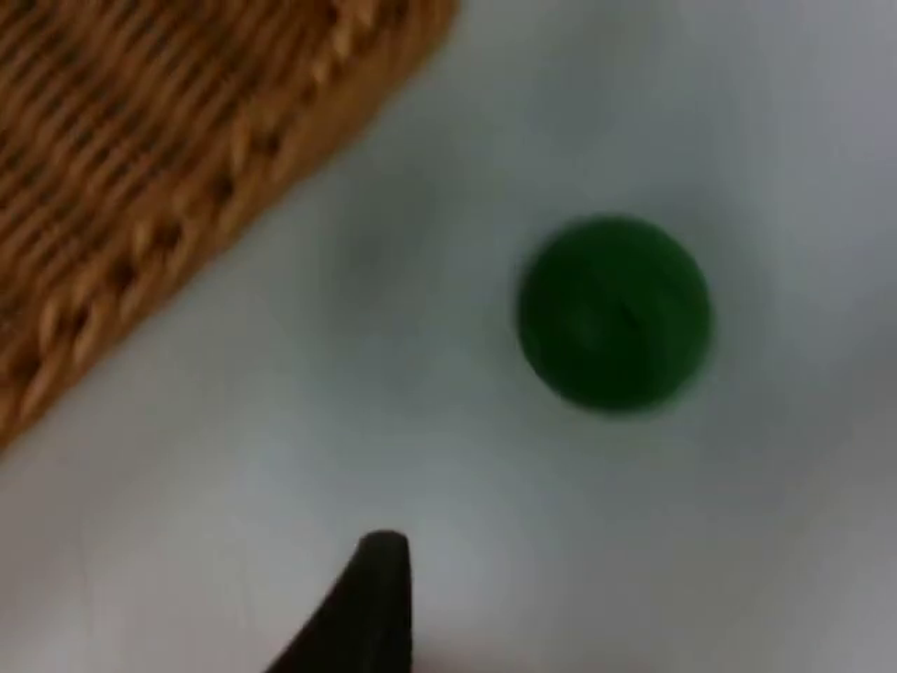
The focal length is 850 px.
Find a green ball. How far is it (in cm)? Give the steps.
Location: (614, 311)
Opposite edges: (545, 246), (683, 384)
Size in pixels = √((683 - 545)² + (384 - 246)²) = 195 px
True size ≈ 4.4 cm
Distance = focal length × true size / size in pixels = 850 × 4.4 / 195 = 19.2 cm
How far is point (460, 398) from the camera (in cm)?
22.0
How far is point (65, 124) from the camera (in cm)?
21.1
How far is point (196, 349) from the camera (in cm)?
22.3
